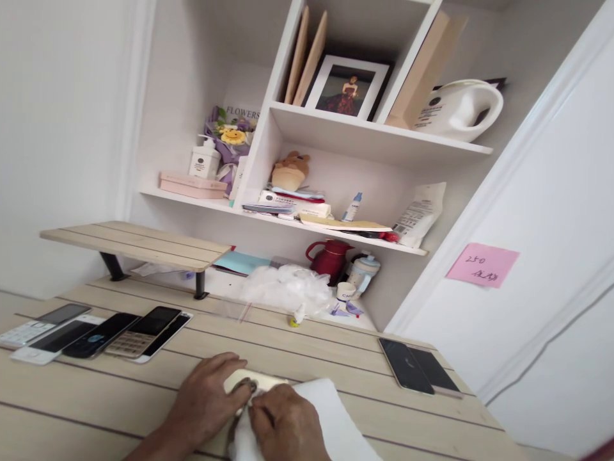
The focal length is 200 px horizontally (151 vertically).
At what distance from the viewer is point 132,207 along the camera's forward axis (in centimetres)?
53.9

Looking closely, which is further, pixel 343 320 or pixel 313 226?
pixel 343 320

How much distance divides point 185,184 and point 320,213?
464 millimetres

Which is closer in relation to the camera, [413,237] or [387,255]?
[413,237]

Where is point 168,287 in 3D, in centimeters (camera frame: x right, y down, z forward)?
(-42.5, 23.2, 59.5)

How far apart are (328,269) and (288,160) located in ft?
1.924

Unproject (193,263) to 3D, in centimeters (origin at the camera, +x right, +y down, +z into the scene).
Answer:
(-22.9, 8.8, 39.1)

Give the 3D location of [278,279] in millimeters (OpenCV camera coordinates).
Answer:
(-103, 232, 720)

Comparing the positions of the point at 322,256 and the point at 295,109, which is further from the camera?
the point at 322,256

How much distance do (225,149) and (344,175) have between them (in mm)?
485

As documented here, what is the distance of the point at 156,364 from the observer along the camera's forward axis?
35.9 centimetres

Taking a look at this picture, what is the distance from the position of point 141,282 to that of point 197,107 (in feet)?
2.486

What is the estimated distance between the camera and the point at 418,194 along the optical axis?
690 millimetres

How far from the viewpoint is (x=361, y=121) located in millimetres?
478

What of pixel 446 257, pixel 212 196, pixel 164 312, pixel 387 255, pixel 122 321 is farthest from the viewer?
pixel 387 255

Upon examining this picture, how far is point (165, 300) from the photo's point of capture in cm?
51.9

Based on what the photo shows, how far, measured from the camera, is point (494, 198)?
52.0cm

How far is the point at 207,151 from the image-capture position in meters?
0.675

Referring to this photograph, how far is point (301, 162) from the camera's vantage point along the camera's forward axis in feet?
2.438

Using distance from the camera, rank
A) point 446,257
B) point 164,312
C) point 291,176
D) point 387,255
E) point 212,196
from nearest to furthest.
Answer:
point 164,312 < point 446,257 < point 212,196 < point 291,176 < point 387,255

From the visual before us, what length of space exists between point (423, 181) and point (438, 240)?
317mm

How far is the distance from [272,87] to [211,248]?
522 mm

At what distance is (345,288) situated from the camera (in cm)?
80.3
